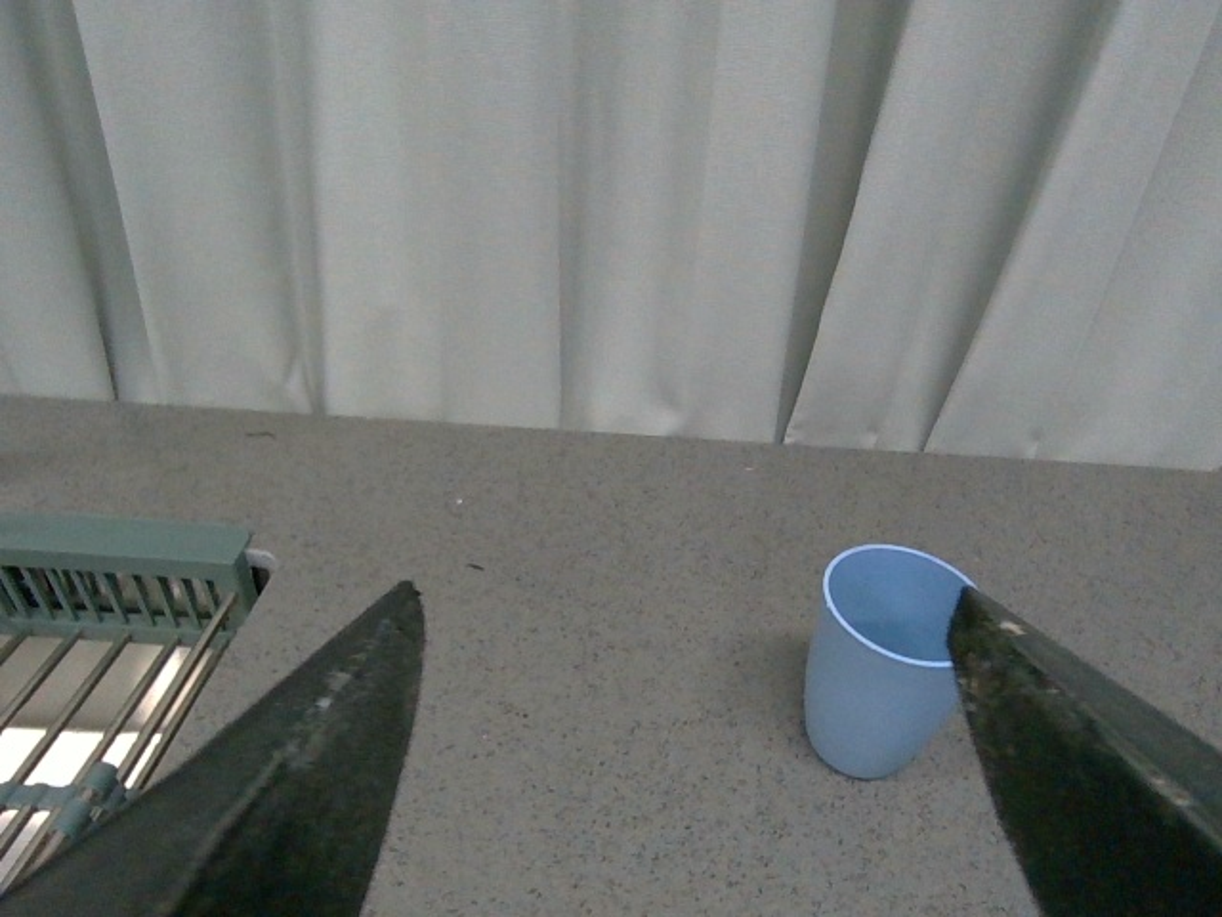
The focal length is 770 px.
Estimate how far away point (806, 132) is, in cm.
52.9
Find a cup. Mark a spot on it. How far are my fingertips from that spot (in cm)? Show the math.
Where the fingertips would meet: at (686, 609), depth ≈ 10.2 cm
Cup: at (881, 673), depth ≈ 33.4 cm
Ahead = object depth − fingertip depth = 33.4 − 10.2 = 23.2 cm
Right of the fingertips ≈ 10.9 cm
Down from the fingertips ≈ 7.1 cm
Distance = √(ahead² + right² + down²) = √(23.2² + 10.9² + 7.1²) = 26.6 cm
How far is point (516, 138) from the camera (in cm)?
53.6
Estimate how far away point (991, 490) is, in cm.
63.3
